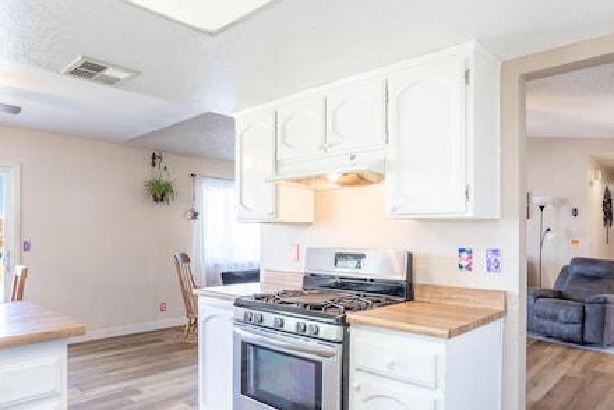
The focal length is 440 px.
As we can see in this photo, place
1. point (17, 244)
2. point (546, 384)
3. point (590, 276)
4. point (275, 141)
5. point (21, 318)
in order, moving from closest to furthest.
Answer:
point (21, 318) < point (275, 141) < point (546, 384) < point (17, 244) < point (590, 276)

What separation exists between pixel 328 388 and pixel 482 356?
719mm

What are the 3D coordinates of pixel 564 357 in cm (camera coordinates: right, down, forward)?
(270, 161, 449)

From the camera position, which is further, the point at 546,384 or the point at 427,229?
the point at 546,384

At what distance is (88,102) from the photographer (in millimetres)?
3681

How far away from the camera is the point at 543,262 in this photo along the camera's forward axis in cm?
675

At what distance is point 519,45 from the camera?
210 centimetres

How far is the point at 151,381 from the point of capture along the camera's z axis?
3.67m

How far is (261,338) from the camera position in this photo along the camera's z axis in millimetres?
2292

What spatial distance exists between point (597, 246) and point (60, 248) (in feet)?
24.5

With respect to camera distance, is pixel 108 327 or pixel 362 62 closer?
pixel 362 62

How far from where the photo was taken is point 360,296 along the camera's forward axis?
8.20ft

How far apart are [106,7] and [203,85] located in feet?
3.02

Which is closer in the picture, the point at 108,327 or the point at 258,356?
the point at 258,356

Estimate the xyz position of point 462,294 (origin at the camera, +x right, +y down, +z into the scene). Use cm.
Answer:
(82, 48, 228)

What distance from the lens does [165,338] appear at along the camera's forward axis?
16.8ft

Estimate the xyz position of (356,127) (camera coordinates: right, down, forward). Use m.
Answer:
(0.28, -0.42, 2.49)

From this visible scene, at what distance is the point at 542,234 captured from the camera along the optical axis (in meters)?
6.75

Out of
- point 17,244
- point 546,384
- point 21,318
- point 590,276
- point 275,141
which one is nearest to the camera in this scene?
point 21,318

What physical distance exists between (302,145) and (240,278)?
3.53 meters

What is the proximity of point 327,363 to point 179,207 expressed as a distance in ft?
14.3

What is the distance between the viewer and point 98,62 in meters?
2.39

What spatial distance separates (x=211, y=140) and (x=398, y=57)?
10.7ft
